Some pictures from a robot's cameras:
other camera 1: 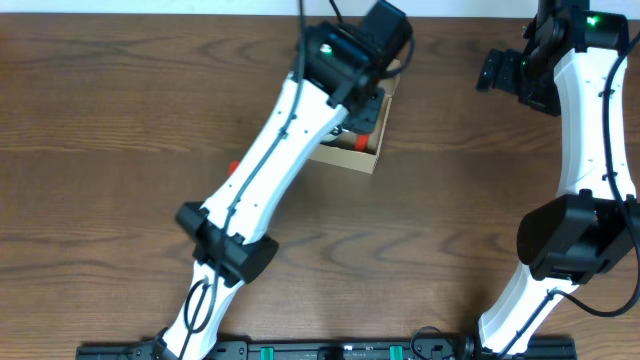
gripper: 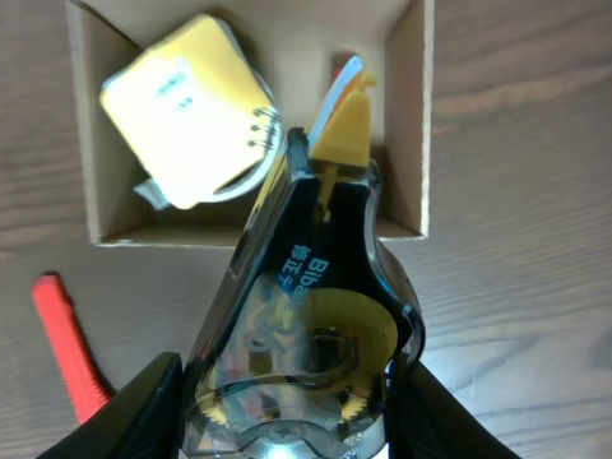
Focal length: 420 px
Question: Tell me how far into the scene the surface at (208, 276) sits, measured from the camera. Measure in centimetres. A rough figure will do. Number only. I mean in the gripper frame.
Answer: 33

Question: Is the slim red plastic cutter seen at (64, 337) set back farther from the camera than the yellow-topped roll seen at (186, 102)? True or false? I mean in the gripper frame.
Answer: True

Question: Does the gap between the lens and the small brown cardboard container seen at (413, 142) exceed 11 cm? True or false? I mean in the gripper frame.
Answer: True

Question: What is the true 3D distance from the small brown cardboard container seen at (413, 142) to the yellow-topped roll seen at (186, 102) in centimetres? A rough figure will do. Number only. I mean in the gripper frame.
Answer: 13

